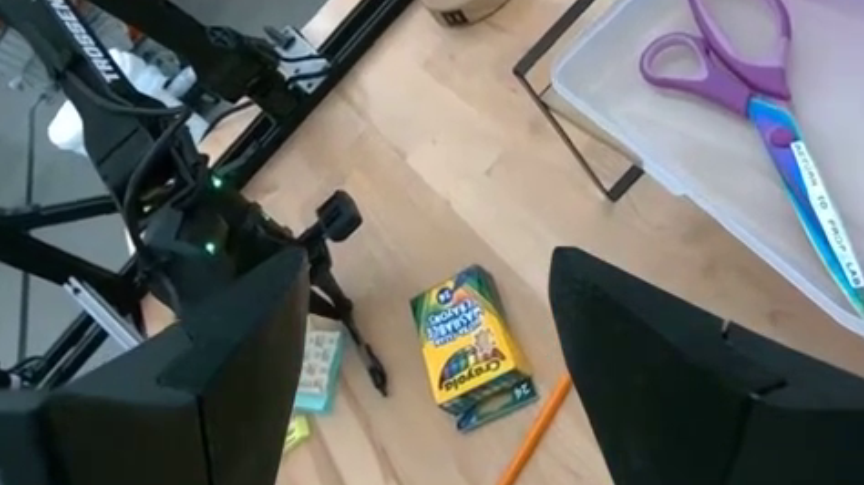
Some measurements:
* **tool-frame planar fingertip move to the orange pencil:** 11 centimeters to the right, 28 centimeters down
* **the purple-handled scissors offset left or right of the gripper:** 18 centimeters to the right
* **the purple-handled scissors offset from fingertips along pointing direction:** 21 centimeters
